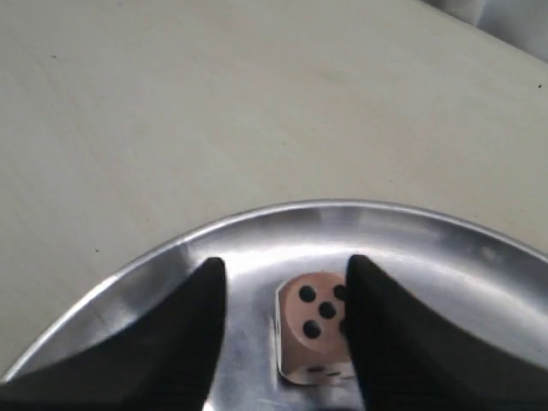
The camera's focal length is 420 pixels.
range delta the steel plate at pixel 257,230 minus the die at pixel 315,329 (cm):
5.7
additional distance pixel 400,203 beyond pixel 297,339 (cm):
8.7
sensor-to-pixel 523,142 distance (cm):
23.6
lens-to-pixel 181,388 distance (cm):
7.0
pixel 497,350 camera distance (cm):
7.1
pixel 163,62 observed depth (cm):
26.1
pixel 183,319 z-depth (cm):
7.9
